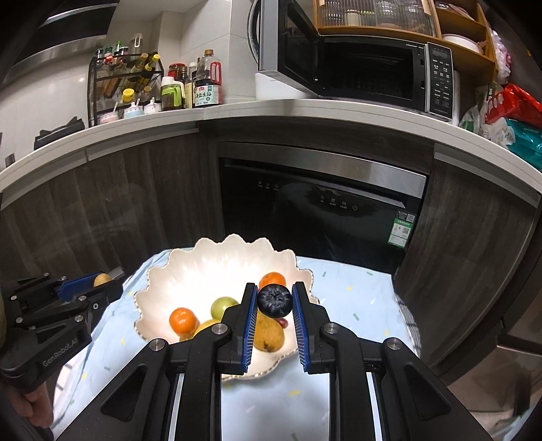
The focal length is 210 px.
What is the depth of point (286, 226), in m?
0.596
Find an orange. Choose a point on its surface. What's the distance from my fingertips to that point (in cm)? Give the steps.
Where the fingertips would meet: pixel (276, 291), depth ≈ 12.9 cm
Orange: pixel (271, 277), depth ≈ 33.8 cm
Forward = object depth − fingertip depth = 33.8 − 12.9 = 20.9 cm
Right of the fingertips ≈ -0.5 cm
Down from the fingertips ≈ 3.5 cm
Distance = √(forward² + right² + down²) = √(20.9² + (-0.5)² + 3.5²) = 21.2 cm
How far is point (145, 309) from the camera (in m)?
0.265
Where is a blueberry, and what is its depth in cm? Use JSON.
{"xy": [275, 300], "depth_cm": 11.3}
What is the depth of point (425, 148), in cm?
30.1
